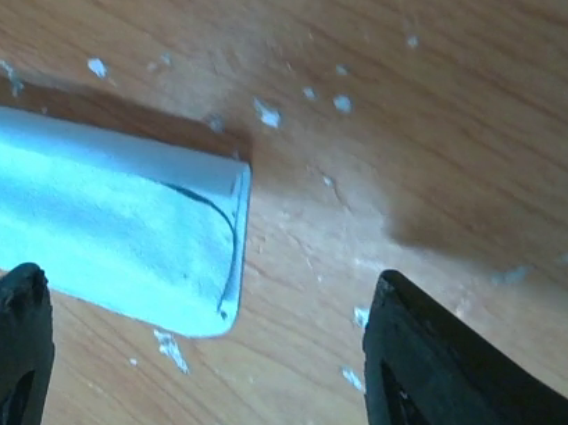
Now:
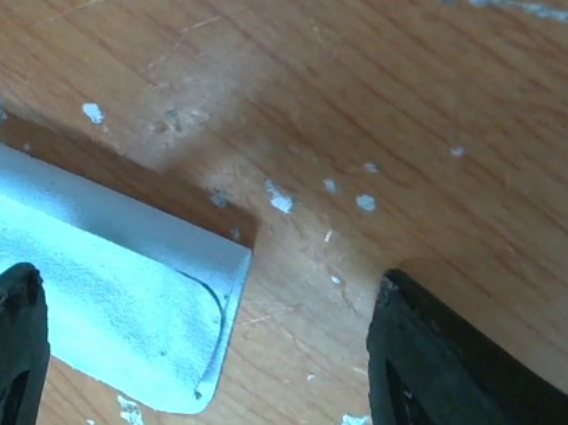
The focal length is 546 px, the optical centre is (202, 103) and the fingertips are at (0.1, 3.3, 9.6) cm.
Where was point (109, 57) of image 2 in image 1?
[104, 15]
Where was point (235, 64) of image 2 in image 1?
[212, 0]
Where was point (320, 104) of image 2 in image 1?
[289, 22]
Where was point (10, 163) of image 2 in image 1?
[29, 125]
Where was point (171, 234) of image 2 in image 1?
[178, 163]
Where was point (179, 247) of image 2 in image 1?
[187, 175]
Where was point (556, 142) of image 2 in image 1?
[494, 17]
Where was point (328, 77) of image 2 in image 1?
out of view
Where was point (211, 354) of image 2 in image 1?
[229, 271]
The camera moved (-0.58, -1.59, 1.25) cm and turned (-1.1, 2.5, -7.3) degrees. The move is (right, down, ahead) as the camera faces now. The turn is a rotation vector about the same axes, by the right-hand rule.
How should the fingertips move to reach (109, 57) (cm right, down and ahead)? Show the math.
Same point in image 1: (104, 15)
Lens distortion: small
Without the rotation = (104, 15) rotated by (1.1, -2.5, 7.3) degrees = (92, -10)
Shift in y = -10 - 57 = -67 px
Pixels from centre = -10 - 103 = -113 px
Depth = (focal length × move down - pixels from centre × move ahead) / shift = (546 × (-1.59) - (-113) × 1.25) / (-67) = (-868.14 - (-141.25)) / (-67) = -726.89 / (-67) = 10.8 cm
Right of the camera = (x - centre x) × depth / focal length = (109 - 202) × 10.8 / 546 = -1.8 cm
Down from the camera = (y - centre y) × depth / focal length = (57 - 103) × 10.8 / 546 = -0.9 cm
Offset = (right, down, depth) - fingertips = (-1.8, -0.9, 10.8) - (0.1, 3.3, 9.6) = (-1.9, -4.2, 1.2) cm
Between the fingers? no
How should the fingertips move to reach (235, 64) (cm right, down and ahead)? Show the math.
Same point in image 1: (212, 0)
Lens distortion: small
Without the rotation = (212, 0) rotated by (1.1, -2.5, 7.3) degrees = (202, -10)
Shift in y = -10 - 64 = -74 px
Pixels from centre = -10 - 103 = -113 px
Depth = (focal length × move down - pixels from centre × move ahead) / shift = (546 × (-1.59) - (-113) × 1.25) / (-74) = (-868.14 - (-141.25)) / (-74) = -726.89 / (-74) = 9.8 cm
Right of the camera = (x - centre x) × depth / focal length = (235 - 202) × 9.8 / 546 = 0.6 cm
Down from the camera = (y - centre y) × depth / focal length = (64 - 103) × 9.8 / 546 = -0.7 cm
Offset = (right, down, depth) - fingertips = (0.6, -0.7, 9.8) - (0.1, 3.3, 9.6) = (0.5, -4.0, 0.2) cm
Between the fingers? no
